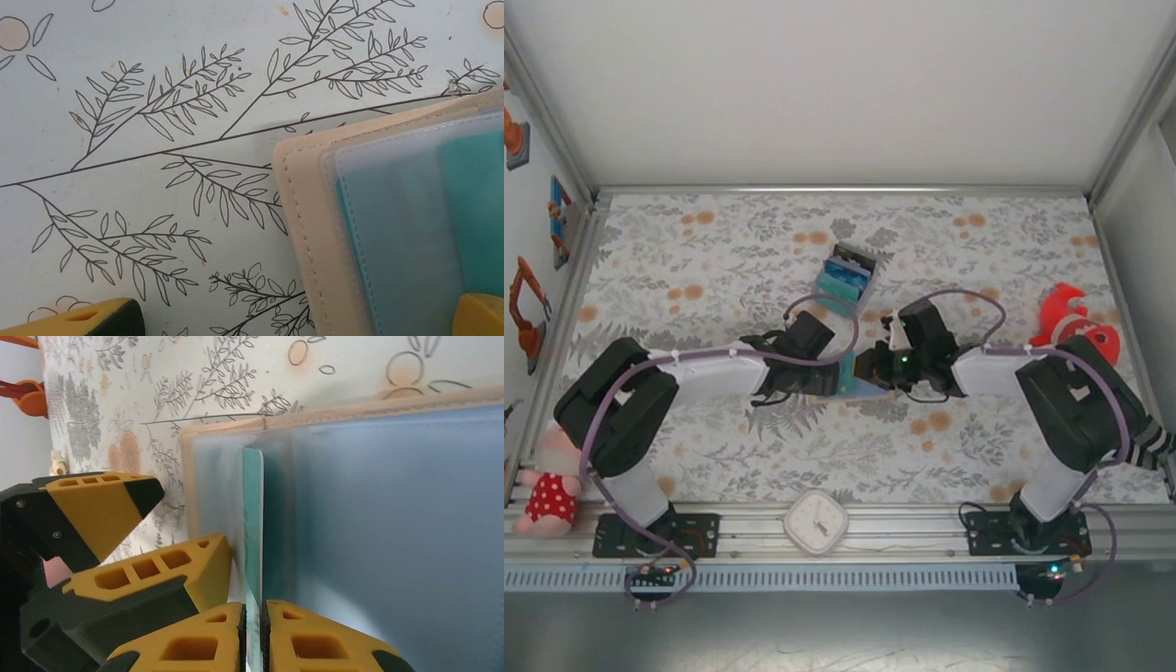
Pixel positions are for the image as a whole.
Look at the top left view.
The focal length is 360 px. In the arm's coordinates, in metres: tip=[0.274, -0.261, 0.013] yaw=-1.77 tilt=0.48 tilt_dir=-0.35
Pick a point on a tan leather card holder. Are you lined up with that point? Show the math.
Tan leather card holder: pixel (299, 226)
Going straight down, the gripper lands at: (296, 307)
Offset right in the image ≈ 0.002 m
Offset up in the image ≈ 0.023 m
Image right, in the arm's axes = (cos(yaw), sin(yaw)) = (cos(-1.77), sin(-1.77)) = (-0.198, -0.980)
Image up, in the arm's axes = (-sin(yaw), cos(yaw)) = (0.980, -0.198)
Move = offset right × image right + offset up × image up = 0.002 × (-0.198, -0.980) + 0.023 × (0.980, -0.198) = (0.022, -0.007) m
New position = tip + move = (0.274, -0.261) + (0.022, -0.007) = (0.296, -0.268) m
Length of the move = √(0.022² + (-0.007)²) = 0.023 m
Lined up (within 0.02 m)? 0.023 ≥ 0.02, so no
